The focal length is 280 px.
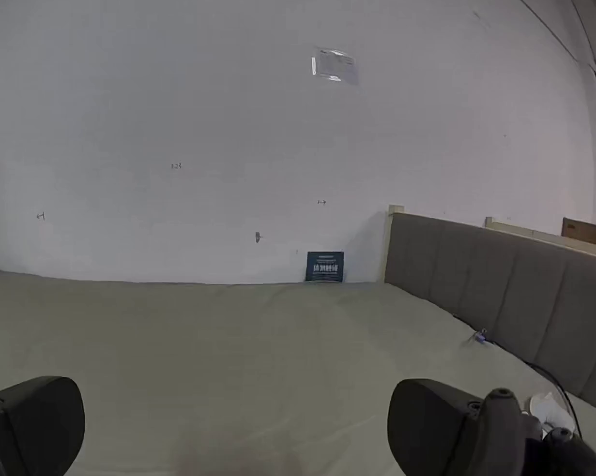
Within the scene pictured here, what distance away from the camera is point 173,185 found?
38.64 inches

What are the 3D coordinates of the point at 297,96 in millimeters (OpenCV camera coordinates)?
(17, -596, 1070)

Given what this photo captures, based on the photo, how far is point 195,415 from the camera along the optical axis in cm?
36.3

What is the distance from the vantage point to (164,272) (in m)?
1.021

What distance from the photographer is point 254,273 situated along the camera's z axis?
1.137m

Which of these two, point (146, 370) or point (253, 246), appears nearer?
point (146, 370)

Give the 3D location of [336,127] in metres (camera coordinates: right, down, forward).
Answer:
(0.180, -0.474, 1.142)

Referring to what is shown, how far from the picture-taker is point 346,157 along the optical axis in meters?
1.178

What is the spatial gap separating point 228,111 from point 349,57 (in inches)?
24.89

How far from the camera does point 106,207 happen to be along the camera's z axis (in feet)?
2.980

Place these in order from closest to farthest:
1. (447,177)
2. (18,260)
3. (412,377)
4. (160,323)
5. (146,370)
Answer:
(146,370)
(412,377)
(160,323)
(18,260)
(447,177)

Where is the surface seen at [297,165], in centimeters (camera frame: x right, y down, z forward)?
(0.2, -30.0, 111.8)

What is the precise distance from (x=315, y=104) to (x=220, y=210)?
0.610m

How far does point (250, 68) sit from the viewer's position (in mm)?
992

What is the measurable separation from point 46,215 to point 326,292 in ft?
3.977

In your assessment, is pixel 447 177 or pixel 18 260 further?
pixel 447 177

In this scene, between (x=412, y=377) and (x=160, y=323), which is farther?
(x=160, y=323)

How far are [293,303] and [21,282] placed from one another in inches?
42.56

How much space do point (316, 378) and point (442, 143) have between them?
1.359m

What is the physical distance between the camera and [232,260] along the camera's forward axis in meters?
1.100

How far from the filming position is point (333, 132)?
1142 mm

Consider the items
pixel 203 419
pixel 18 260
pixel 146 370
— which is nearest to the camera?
pixel 203 419

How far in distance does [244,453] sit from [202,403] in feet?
0.422
